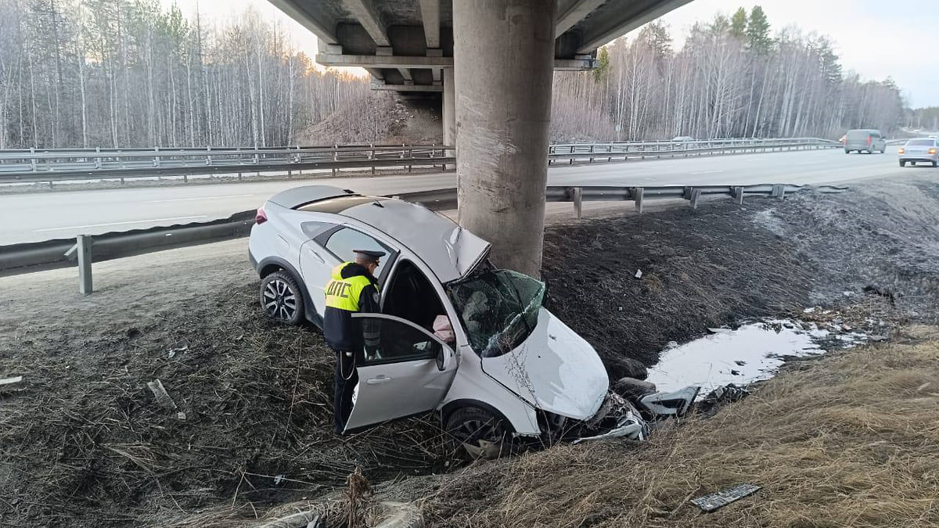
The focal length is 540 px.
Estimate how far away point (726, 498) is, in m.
2.949
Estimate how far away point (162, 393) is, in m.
4.988
